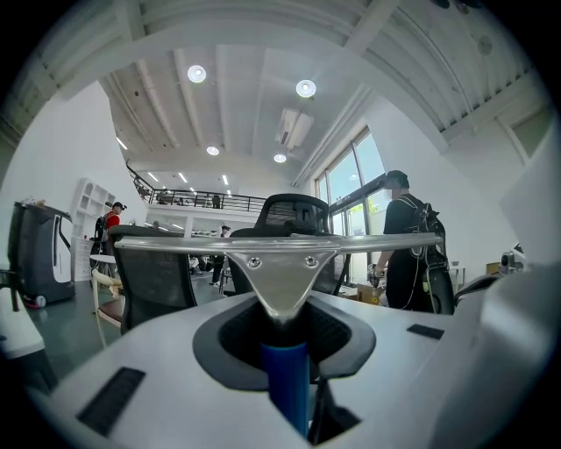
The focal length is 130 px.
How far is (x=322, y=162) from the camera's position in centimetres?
469.3

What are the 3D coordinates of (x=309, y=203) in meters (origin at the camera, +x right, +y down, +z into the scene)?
(0.114, -0.084, 0.490)

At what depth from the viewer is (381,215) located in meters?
2.635

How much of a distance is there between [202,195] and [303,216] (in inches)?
247.62

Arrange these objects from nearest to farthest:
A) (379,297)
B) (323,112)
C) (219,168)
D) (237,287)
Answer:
(237,287), (379,297), (323,112), (219,168)

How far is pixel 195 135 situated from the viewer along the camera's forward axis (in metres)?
4.672

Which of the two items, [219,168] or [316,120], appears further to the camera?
[219,168]

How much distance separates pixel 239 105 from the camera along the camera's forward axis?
3687 mm

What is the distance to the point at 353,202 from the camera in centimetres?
350.5

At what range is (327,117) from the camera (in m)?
3.552

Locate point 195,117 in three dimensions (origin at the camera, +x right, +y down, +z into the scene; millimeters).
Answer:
(-3363, -4299, 3838)

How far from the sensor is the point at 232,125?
447.8 centimetres

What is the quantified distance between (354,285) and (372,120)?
171.51 inches

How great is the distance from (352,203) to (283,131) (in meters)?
3.275

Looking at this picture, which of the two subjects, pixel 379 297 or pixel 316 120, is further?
pixel 316 120

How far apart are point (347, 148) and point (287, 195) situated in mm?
4698

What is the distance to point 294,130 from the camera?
157.85 inches
